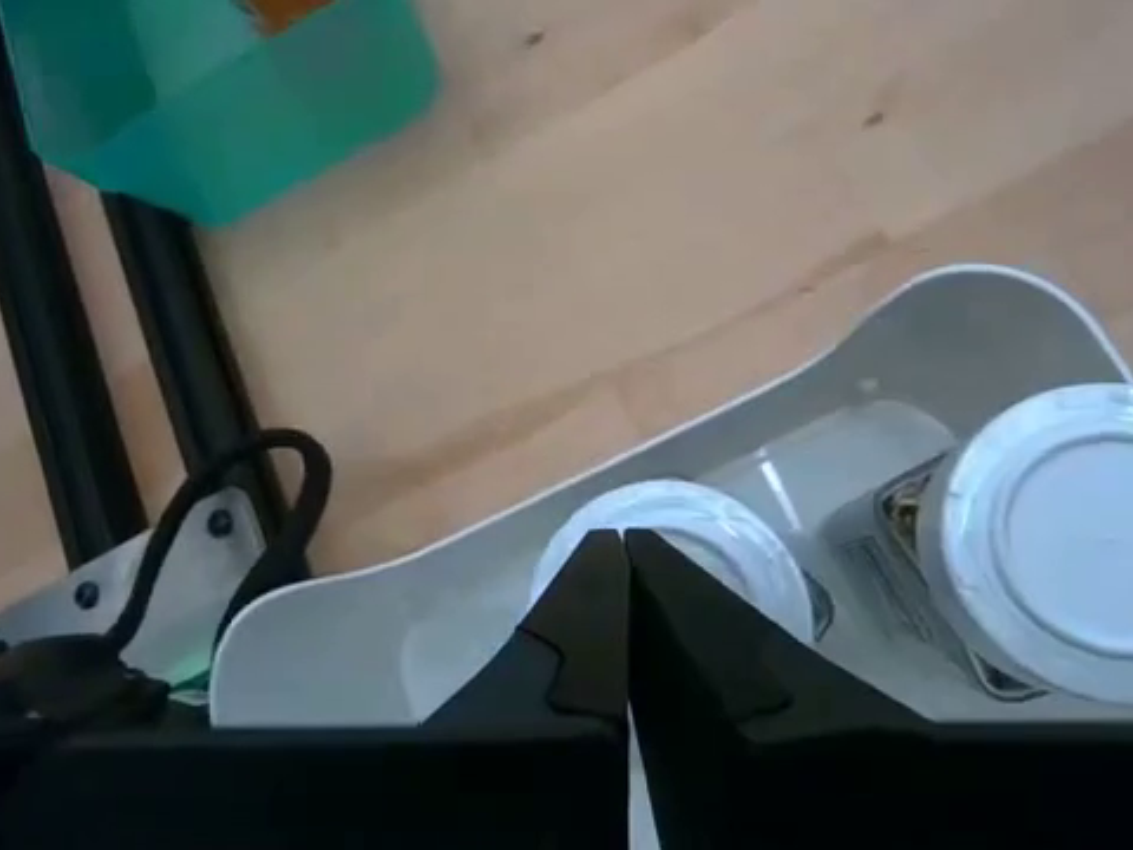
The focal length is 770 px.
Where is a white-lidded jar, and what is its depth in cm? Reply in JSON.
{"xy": [1103, 518], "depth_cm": 10.8}
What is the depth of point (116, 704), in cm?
13.5
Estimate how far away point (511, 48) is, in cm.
26.8
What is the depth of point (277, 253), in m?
0.281
